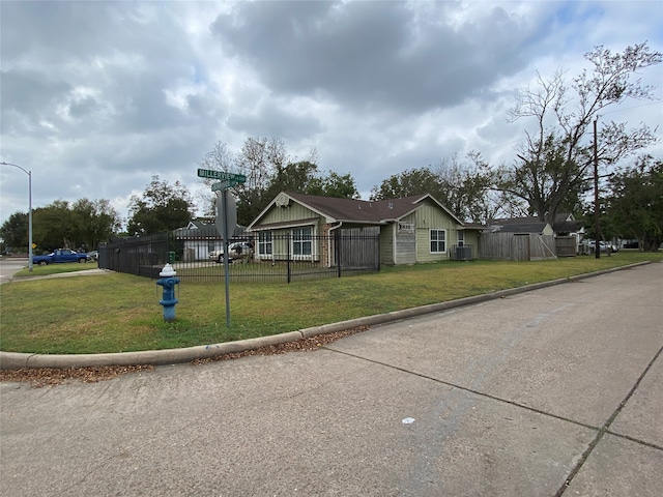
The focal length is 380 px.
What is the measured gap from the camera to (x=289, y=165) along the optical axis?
144 ft

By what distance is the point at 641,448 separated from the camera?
114 inches

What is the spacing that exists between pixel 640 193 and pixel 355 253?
41.3 meters

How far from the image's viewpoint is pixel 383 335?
21.1 ft

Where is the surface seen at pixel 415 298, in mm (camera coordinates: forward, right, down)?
(9312, 2073, 1234)

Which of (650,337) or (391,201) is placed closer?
(650,337)

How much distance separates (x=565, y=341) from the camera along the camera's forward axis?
19.1ft

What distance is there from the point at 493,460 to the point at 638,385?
8.09ft

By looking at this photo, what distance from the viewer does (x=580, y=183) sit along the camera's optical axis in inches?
1395

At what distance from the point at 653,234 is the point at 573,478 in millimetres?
55982

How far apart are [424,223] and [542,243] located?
398 inches

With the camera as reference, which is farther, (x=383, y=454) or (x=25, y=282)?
(x=25, y=282)

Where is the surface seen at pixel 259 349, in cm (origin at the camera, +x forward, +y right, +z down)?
(566, -108, 151)

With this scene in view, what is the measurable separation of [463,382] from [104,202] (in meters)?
86.2

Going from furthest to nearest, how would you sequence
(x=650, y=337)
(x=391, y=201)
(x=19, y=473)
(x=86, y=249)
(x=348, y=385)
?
(x=86, y=249), (x=391, y=201), (x=650, y=337), (x=348, y=385), (x=19, y=473)

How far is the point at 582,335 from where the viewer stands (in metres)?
6.10

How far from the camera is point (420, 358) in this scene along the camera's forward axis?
201 inches

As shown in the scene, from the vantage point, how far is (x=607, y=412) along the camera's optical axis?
3.47 m

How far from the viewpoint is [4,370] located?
5059 mm

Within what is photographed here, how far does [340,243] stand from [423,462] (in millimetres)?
12485

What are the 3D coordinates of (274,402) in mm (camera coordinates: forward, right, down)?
(3852, -584, 1562)

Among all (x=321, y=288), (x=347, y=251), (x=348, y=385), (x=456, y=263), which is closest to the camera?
(x=348, y=385)

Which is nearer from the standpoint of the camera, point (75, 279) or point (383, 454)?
point (383, 454)
